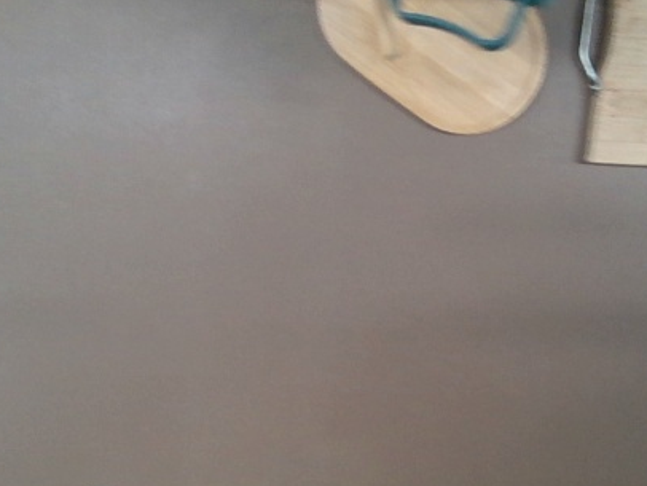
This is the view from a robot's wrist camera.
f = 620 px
Tell me the distance between the camera and the spot at pixel column 427, row 416. (Unit: inches) Digits only.
25.0
Where along the depth axis is the spot at pixel column 454, row 83, counting from the camera? (Unit: inches) Digits only.
22.8
What is the Euclidean distance between the spot at pixel column 454, row 83 and the spot at pixel column 70, row 394? (Unit: inches) Digits only.
19.8
